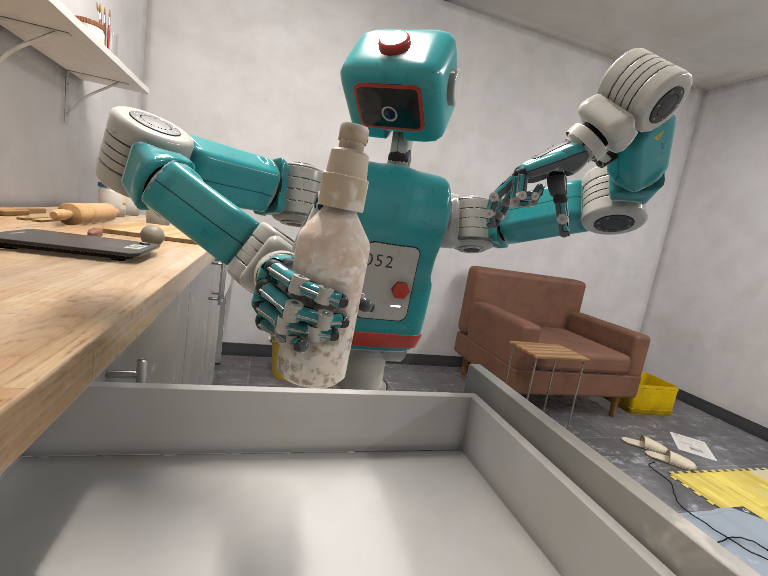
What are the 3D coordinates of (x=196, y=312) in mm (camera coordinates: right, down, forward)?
(-550, 72, 1186)

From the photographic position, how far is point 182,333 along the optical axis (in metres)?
0.989

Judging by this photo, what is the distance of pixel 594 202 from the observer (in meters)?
0.549

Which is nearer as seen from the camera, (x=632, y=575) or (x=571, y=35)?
(x=632, y=575)

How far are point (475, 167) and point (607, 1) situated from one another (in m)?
1.202

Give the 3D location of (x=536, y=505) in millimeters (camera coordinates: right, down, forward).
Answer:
(149, 213, 396)

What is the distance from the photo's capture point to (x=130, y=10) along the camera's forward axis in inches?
79.93

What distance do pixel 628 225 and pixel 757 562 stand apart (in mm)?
1851

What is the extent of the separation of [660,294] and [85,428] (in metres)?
4.205

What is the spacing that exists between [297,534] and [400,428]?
186 millimetres

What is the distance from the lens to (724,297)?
3.092 meters

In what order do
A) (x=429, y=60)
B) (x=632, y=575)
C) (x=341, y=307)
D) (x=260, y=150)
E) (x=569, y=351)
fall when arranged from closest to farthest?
(x=341, y=307)
(x=632, y=575)
(x=429, y=60)
(x=569, y=351)
(x=260, y=150)

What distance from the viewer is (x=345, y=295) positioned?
241mm

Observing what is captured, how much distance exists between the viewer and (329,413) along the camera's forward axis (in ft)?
1.573

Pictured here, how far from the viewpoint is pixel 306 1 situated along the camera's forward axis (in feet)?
8.108

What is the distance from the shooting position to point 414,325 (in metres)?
0.689

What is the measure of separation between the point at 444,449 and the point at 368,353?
0.726ft

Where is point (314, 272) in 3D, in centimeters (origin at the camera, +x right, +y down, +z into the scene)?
(-4.2, -0.9, 24.2)

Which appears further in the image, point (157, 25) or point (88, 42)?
point (157, 25)

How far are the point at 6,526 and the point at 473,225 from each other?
25.09 inches

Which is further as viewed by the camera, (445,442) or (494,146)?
(494,146)

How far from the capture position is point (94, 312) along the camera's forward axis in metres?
0.397

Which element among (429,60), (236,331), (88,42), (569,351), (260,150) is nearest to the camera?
(429,60)
